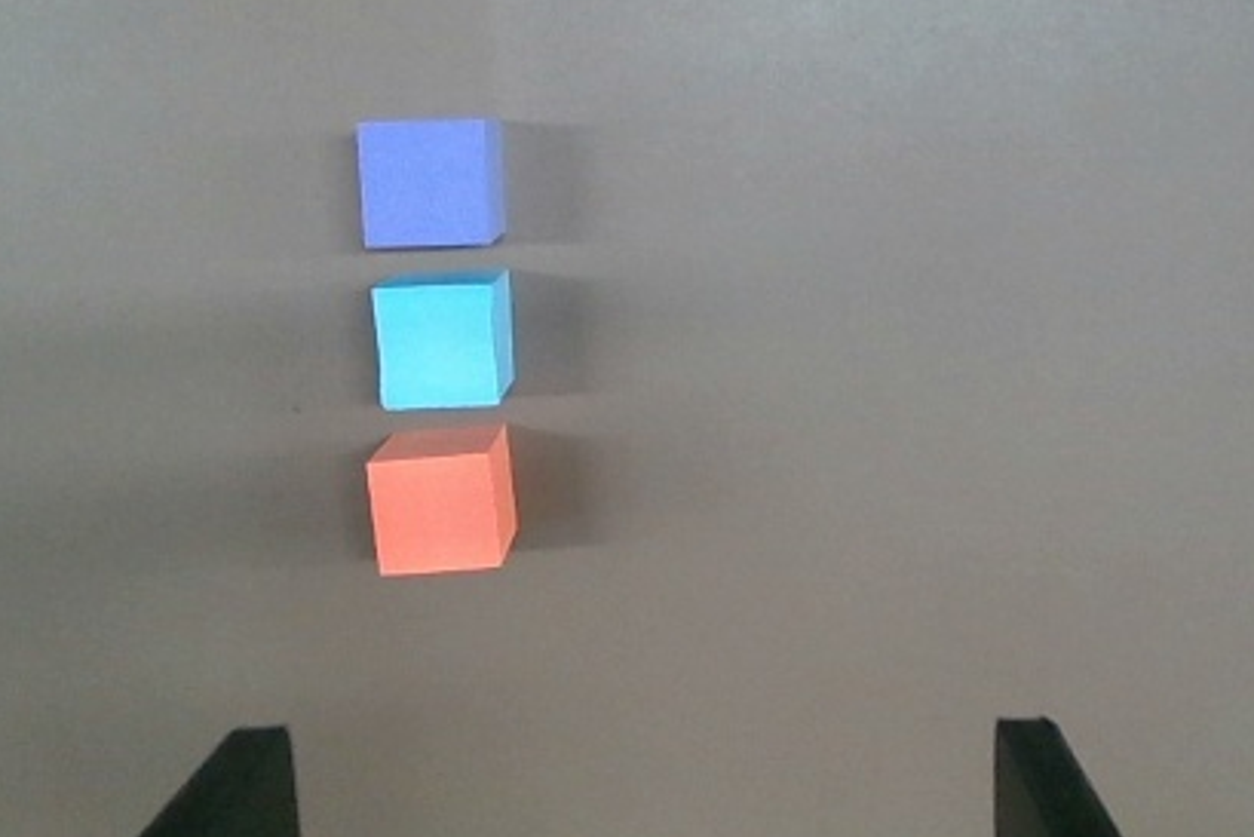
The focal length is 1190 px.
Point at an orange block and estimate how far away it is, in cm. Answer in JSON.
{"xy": [443, 482], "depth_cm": 59.3}
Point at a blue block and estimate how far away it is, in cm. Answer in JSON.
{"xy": [443, 323], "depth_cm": 58.2}
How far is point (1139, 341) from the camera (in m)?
0.646
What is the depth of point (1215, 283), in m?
0.641
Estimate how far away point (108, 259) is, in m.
0.624
